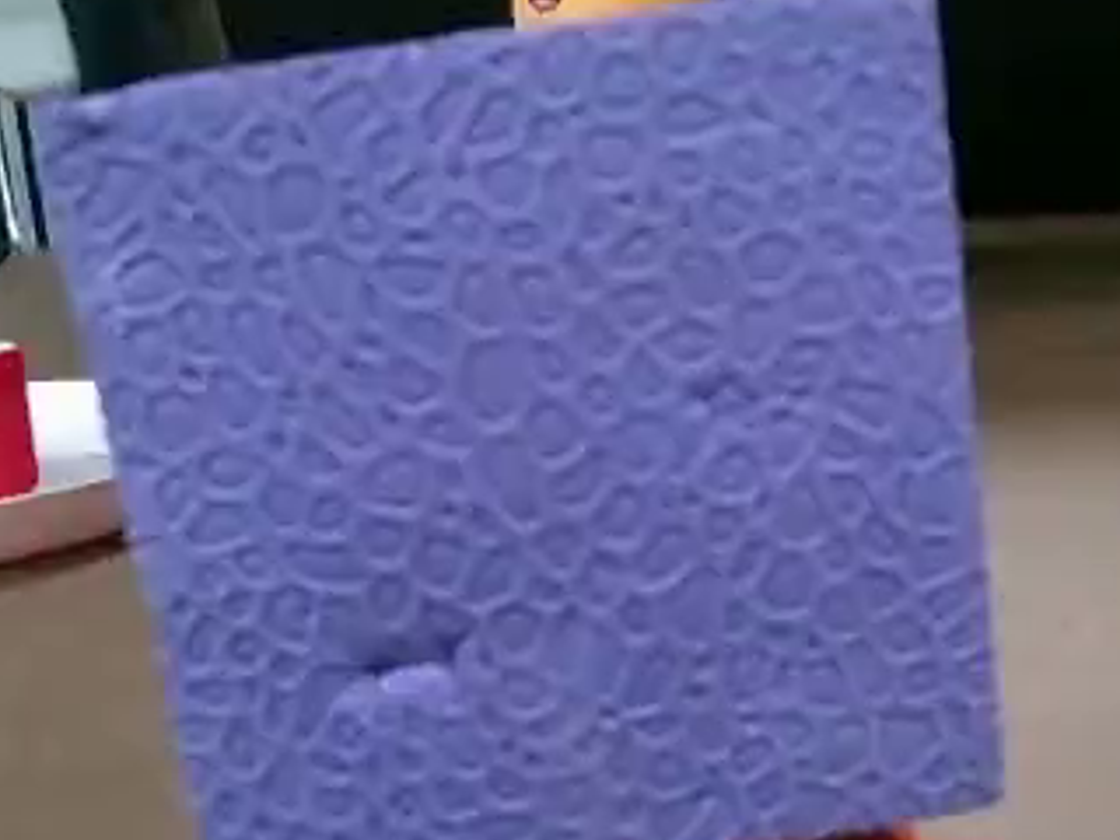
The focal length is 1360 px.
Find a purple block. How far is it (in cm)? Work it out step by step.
Location: (533, 358)
Opposite edges: (131, 518), (972, 390)
Apparent size = sqrt((972 - 131)**2 + (518 - 390)**2) = 851 px
Actual size ~ 5.5 cm
Distance = focal length * actual size / apparent size = 1360 * 5.5 / 851 = 8.8 cm
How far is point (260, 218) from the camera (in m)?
0.082
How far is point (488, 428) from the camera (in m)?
0.085
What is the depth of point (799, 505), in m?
0.090
